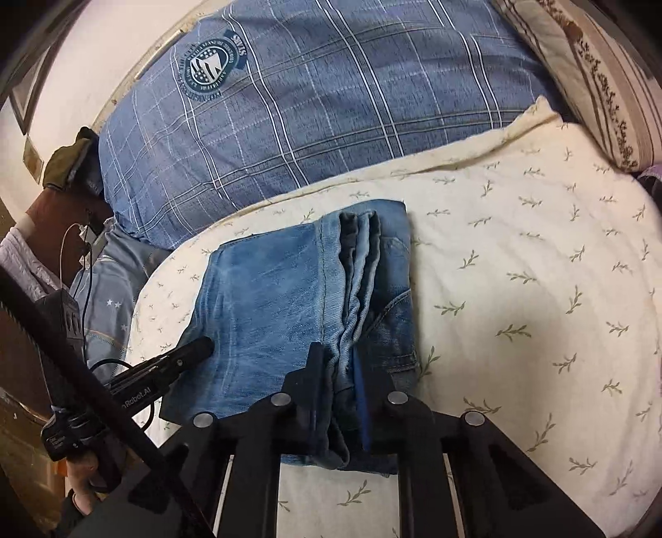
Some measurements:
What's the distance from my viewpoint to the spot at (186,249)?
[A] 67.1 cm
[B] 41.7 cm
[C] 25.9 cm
[B]
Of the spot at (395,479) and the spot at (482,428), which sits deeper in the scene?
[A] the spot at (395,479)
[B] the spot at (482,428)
[A]
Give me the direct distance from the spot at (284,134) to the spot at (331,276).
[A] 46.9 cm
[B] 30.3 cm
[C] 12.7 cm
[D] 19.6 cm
[B]
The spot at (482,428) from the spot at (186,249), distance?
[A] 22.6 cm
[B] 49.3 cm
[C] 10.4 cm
[B]
